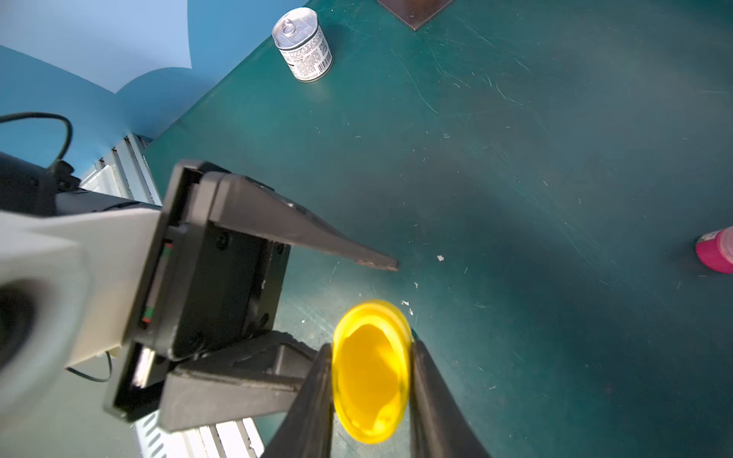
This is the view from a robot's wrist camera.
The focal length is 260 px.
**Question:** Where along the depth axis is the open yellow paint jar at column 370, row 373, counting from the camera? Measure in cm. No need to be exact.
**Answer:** 8 centimetres

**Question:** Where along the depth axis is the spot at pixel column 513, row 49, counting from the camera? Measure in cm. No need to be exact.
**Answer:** 35 centimetres

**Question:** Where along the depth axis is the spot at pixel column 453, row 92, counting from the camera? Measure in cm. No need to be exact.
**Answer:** 35 centimetres

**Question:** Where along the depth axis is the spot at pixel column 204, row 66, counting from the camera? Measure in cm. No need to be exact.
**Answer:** 49 centimetres

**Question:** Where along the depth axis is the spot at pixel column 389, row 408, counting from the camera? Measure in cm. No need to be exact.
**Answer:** 8 centimetres

